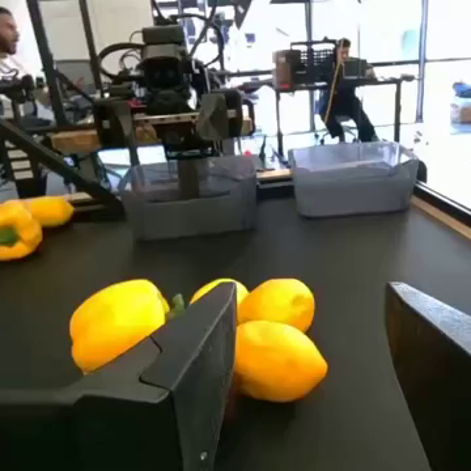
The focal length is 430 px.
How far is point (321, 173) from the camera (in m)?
0.63
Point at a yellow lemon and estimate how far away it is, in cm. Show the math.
Pixel: (280, 368)
Endpoints: (279, 401), (283, 324)
Apparent span = sqrt((283 - 279)^2 + (401 - 324)^2) = 77 px
True span ≈ 5.4 cm
Distance = focal length * true span / apparent span = 430 * 5.4 / 77 = 30.2 cm
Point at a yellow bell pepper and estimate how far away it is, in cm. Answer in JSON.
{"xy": [8, 229], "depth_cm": 55.6}
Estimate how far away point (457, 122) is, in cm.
488.3
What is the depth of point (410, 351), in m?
0.09
